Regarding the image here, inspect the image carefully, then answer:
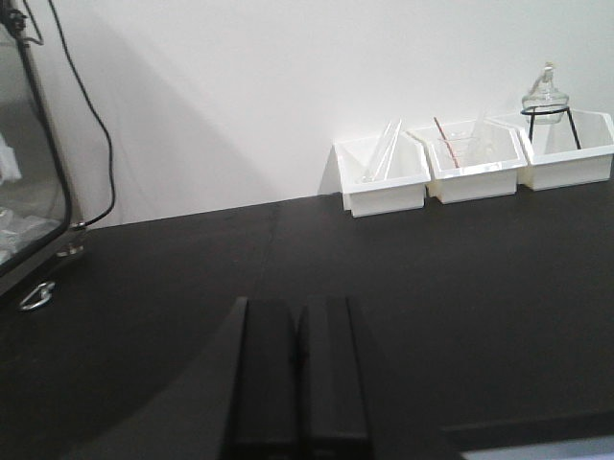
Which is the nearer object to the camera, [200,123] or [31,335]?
[31,335]

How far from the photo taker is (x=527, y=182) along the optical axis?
0.871m

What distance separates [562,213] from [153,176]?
0.814 m

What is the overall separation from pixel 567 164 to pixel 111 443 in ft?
3.006

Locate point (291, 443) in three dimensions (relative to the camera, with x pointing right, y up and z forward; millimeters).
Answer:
(-1, -36, 74)

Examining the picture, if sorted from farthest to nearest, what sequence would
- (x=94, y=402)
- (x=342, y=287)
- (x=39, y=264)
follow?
(x=39, y=264) > (x=342, y=287) > (x=94, y=402)

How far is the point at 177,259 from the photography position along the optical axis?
32.21 inches

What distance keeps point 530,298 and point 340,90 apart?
0.633 m

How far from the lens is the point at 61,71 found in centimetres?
101.9

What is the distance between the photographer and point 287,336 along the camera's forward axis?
10.1cm

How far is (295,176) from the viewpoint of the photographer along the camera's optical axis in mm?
1076

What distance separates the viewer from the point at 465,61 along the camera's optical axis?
3.280 ft

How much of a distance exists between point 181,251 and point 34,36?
567mm

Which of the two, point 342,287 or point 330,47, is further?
point 330,47

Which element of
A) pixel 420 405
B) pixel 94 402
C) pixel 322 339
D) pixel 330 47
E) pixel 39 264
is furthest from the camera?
pixel 330 47

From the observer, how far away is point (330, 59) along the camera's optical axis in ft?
3.284

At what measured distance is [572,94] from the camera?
1018 mm

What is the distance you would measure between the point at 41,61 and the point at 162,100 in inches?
10.26

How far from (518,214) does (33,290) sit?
2.559 feet

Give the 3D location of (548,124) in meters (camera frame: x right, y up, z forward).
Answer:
(0.465, 0.158, 0.888)

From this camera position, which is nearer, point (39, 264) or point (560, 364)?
point (560, 364)

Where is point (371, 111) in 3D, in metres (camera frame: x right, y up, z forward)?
(0.161, 0.212, 1.031)

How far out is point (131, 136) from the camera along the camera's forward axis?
1.057 m
